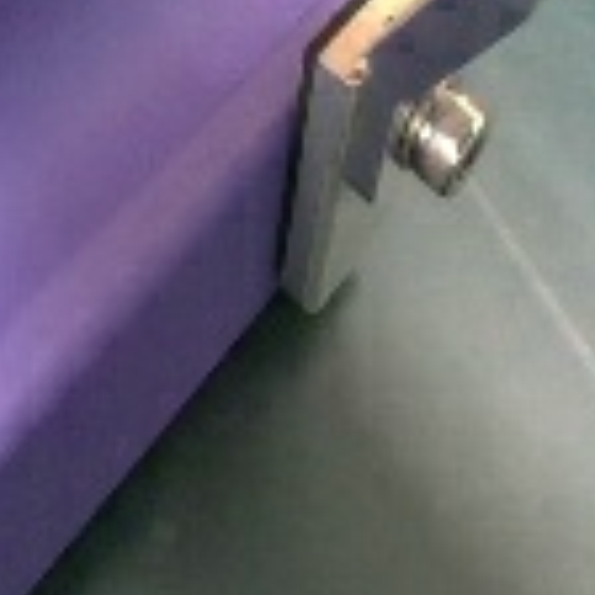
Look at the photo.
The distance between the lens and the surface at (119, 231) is four inches.
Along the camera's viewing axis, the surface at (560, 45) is seven inches out.
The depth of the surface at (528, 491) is five inches.
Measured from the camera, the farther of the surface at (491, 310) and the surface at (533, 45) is the surface at (533, 45).
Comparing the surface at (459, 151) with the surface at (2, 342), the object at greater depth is the surface at (459, 151).
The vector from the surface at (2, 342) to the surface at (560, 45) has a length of five inches.
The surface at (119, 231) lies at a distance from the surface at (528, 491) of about three inches.
